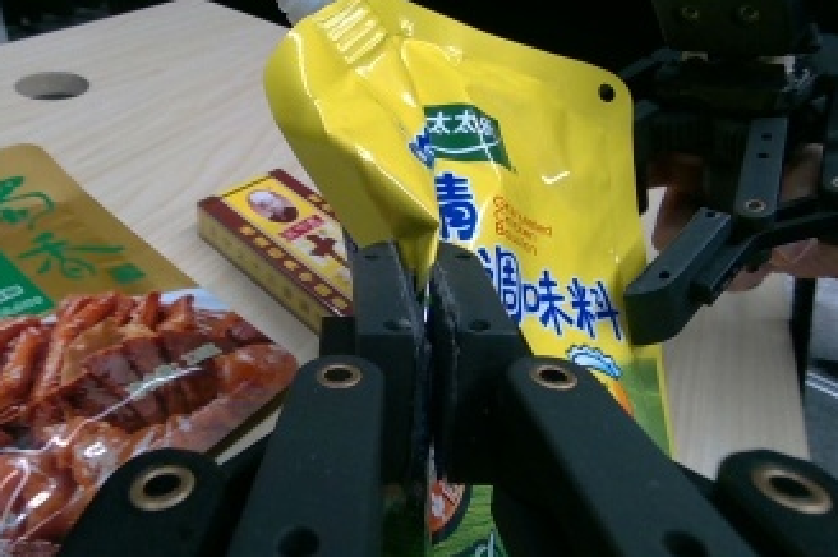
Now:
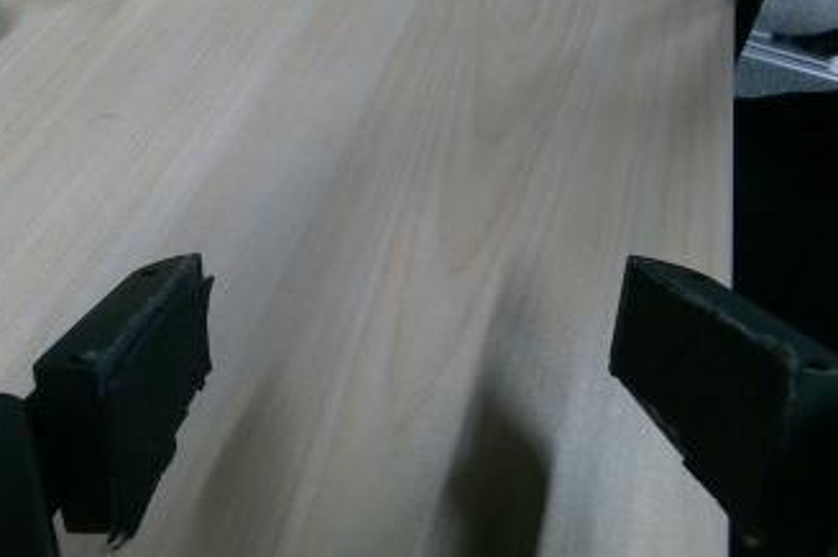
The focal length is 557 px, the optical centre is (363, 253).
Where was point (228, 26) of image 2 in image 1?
hidden
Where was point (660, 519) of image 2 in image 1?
out of view
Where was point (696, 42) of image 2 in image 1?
hidden
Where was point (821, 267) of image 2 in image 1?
out of view
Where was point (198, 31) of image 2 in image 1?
hidden
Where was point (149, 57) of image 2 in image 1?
hidden
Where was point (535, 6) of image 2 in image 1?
hidden
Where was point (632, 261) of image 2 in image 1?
on the gripper
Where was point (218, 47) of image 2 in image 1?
hidden
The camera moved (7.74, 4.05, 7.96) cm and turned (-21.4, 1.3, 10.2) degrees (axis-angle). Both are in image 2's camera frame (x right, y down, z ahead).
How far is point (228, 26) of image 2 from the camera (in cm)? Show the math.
Same point in image 1: hidden, so can't triangulate
Depth ≈ 17.4 cm
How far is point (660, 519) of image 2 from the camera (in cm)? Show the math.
Same point in image 1: out of view, so can't triangulate
Depth ≈ 11.2 cm
